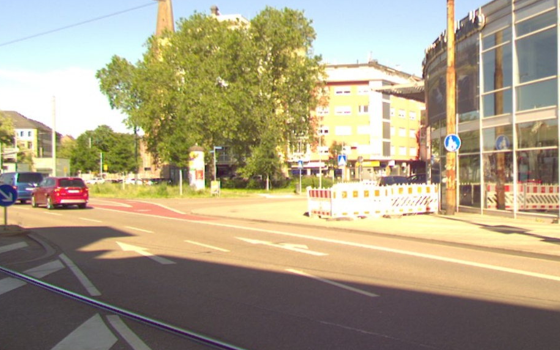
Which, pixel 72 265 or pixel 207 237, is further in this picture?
pixel 207 237

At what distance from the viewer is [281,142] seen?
2560 inches

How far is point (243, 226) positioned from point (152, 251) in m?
8.76

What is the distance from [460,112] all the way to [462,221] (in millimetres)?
5414

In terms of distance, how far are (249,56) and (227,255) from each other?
52.6 meters

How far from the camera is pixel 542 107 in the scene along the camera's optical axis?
674 inches

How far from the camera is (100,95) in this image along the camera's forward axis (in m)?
78.7

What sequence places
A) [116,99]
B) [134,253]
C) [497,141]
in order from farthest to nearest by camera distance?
1. [116,99]
2. [497,141]
3. [134,253]

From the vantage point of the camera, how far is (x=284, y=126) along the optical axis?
6232cm

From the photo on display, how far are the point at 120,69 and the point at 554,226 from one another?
227ft

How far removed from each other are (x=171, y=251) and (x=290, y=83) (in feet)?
166

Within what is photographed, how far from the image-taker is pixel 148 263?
1117 cm

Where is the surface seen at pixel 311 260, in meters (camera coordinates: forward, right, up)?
(11.15, 0.59, -1.52)

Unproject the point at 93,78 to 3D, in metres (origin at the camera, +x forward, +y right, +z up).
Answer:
(78.77, -22.47, 11.58)

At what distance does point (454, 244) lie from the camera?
44.5 feet

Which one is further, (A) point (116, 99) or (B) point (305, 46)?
(A) point (116, 99)

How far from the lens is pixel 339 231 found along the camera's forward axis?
18.2 m

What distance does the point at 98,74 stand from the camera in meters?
79.9

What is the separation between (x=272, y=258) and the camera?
1175 centimetres

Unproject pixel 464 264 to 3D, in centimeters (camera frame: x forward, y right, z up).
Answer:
(1021, 317, -150)

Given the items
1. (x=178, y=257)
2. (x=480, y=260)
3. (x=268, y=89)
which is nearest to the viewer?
(x=480, y=260)

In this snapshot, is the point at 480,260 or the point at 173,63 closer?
the point at 480,260

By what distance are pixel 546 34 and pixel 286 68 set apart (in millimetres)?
46379
